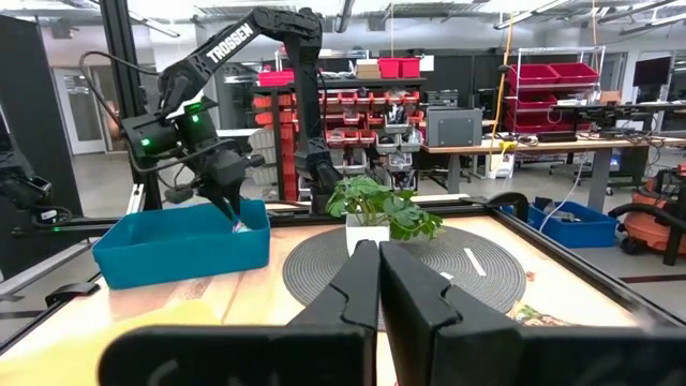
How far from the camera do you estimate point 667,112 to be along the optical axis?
3329 mm

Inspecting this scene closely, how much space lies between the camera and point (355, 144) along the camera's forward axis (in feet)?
7.739

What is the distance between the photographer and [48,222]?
2.347 feet

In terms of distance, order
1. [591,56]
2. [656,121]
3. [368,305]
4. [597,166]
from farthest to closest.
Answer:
[591,56], [656,121], [597,166], [368,305]

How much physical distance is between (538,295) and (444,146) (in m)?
1.972

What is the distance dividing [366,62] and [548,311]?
2.100 m

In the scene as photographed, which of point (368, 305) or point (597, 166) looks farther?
point (597, 166)

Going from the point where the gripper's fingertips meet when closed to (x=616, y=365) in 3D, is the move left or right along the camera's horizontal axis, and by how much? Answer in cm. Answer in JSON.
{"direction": "right", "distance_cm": 1.8}

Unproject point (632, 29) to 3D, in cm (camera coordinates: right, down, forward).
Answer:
(372.8, -213.0, 444.2)

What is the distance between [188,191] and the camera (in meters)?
0.562

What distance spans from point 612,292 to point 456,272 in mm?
198

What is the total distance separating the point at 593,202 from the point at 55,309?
3.439 meters

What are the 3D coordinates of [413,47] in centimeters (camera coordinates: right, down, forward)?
(90.7, -192.9, 455.1)

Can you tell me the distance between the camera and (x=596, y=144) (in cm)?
245.1

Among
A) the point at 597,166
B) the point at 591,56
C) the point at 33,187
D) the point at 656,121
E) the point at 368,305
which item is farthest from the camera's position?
the point at 591,56

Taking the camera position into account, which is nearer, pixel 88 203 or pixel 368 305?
pixel 368 305

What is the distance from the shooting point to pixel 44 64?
2597 millimetres

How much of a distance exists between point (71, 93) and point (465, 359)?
5.380 meters

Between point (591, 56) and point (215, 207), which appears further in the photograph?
point (591, 56)

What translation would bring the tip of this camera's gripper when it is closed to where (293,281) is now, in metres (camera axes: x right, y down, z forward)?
(-0.085, 0.108, 0.395)

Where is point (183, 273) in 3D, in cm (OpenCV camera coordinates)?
(-23.9, 11.8, 51.6)

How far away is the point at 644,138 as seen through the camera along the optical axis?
103.81 inches

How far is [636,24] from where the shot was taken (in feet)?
14.730

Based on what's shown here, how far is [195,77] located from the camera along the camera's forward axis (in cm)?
55.5

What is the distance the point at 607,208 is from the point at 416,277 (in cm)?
376.4

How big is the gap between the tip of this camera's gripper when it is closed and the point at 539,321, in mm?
381

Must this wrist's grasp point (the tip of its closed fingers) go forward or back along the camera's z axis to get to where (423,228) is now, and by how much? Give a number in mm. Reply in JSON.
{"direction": "forward", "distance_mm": 427}
